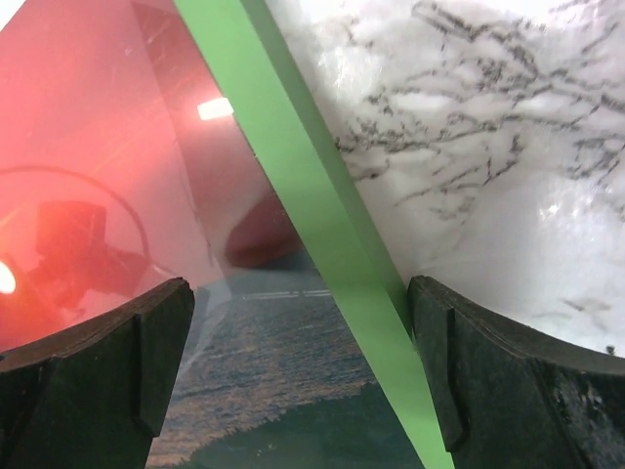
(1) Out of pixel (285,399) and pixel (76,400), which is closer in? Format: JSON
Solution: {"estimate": "pixel (76,400)"}
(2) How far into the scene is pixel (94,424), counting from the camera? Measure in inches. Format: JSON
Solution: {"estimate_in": 3.3}
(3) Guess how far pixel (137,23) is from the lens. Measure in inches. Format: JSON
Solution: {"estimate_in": 5.8}
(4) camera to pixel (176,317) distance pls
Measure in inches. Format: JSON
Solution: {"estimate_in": 5.2}
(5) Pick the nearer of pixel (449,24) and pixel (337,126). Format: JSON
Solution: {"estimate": "pixel (449,24)"}
